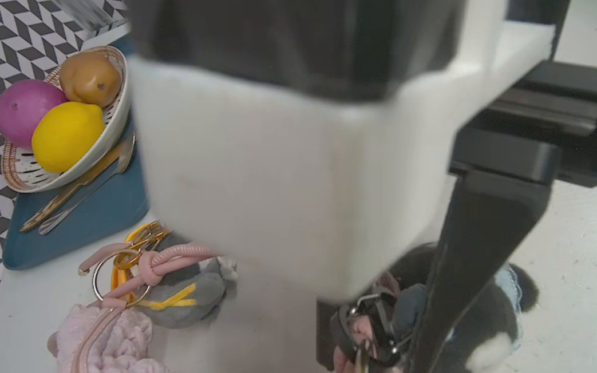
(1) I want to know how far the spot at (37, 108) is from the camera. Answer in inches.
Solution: Its depth is about 17.6 inches.
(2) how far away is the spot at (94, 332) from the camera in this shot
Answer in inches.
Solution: Its depth is about 9.1 inches.
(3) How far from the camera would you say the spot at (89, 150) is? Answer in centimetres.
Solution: I'd estimate 43.1 centimetres.
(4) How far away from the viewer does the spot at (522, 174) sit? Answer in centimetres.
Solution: The spot at (522, 174) sits about 8.8 centimetres away.
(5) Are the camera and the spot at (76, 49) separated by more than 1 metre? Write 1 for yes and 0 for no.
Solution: 0
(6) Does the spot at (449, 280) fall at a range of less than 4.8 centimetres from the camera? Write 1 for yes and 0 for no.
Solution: 0
